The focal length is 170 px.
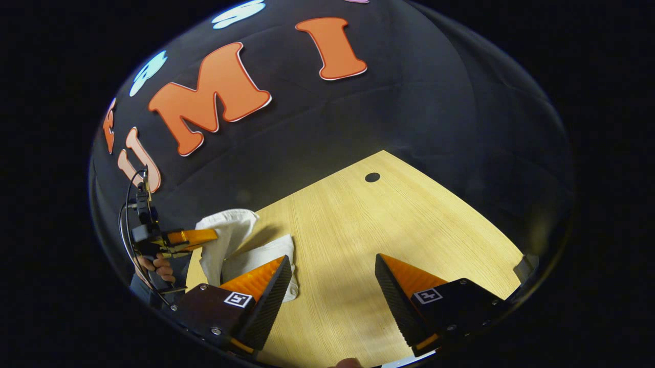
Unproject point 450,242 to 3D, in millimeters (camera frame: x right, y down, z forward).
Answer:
(258, 131, 259)

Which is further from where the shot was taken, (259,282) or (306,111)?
(306,111)

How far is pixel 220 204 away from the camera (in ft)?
1.785

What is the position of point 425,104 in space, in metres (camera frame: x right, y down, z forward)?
(0.378, -0.371, 0.476)

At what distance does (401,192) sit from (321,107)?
0.376 m

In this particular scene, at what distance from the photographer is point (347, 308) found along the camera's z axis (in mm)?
238

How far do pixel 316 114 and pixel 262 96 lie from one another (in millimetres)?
181

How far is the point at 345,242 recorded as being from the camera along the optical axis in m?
0.379

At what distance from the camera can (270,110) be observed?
15.91 inches

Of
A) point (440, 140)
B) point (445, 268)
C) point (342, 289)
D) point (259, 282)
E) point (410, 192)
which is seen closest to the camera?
point (259, 282)

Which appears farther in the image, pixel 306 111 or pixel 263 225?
pixel 263 225

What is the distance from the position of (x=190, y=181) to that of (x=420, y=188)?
2.488 feet

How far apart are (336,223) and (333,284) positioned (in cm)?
19.3

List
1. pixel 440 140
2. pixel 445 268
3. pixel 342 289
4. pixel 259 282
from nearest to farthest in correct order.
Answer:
pixel 259 282 < pixel 445 268 < pixel 342 289 < pixel 440 140

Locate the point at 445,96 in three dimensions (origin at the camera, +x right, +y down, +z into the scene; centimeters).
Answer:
(42.3, -37.7, 38.4)

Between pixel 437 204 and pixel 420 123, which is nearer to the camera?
pixel 437 204

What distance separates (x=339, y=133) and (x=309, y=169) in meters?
0.180

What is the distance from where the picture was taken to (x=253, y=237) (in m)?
0.517

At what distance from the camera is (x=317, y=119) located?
47.1 cm

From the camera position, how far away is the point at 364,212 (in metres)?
0.429

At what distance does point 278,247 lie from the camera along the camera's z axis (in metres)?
0.420

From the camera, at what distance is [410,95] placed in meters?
0.483

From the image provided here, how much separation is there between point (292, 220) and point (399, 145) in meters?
0.549
